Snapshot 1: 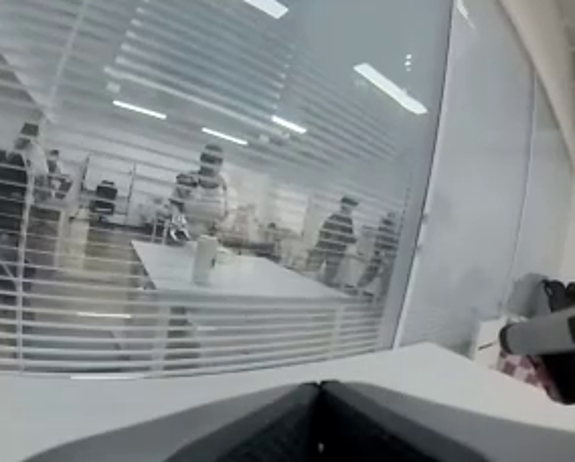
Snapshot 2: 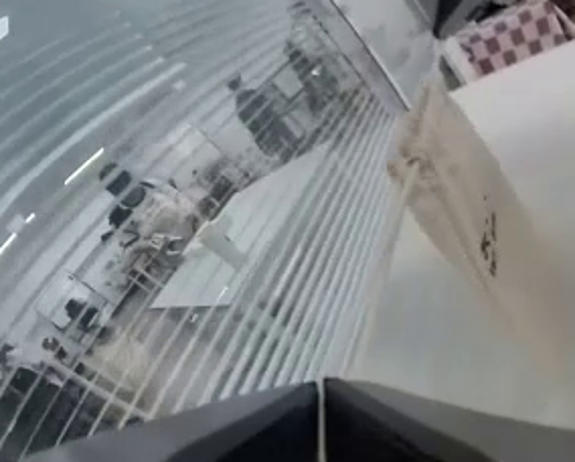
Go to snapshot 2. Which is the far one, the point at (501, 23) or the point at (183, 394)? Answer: The point at (501, 23)
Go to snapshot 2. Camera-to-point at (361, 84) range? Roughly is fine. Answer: Approx. 69 centimetres
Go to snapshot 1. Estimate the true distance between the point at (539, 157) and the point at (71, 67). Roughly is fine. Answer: Approx. 217 centimetres
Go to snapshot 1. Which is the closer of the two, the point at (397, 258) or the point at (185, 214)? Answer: The point at (185, 214)
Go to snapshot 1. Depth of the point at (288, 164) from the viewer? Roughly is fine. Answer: Approx. 61 centimetres
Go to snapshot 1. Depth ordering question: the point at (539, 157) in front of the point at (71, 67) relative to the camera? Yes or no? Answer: No
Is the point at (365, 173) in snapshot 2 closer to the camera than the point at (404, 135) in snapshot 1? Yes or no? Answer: Yes
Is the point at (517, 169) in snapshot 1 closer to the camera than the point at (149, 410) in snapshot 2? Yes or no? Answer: No
